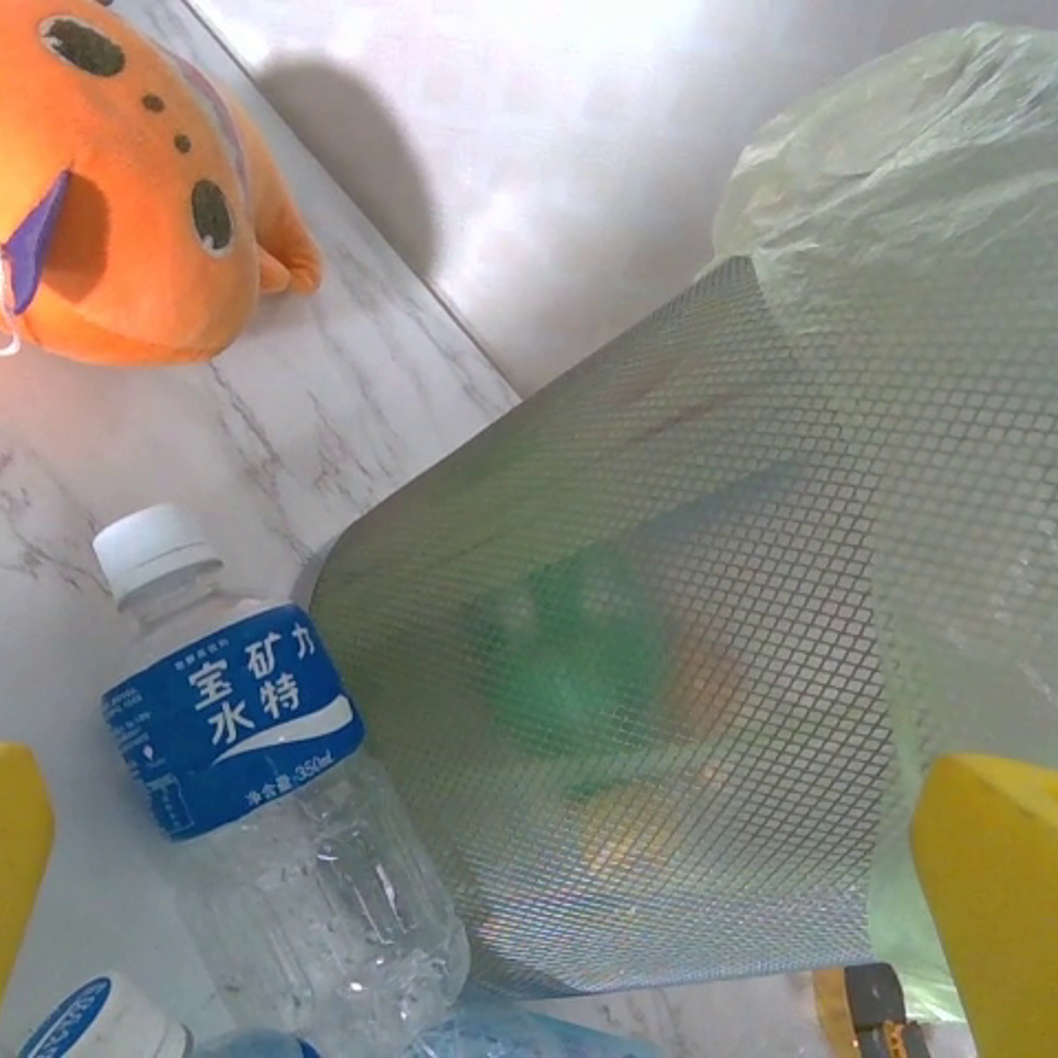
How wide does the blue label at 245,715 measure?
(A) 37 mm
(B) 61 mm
(B) 61 mm
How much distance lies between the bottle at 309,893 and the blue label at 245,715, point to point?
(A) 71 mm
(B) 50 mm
(B) 50 mm
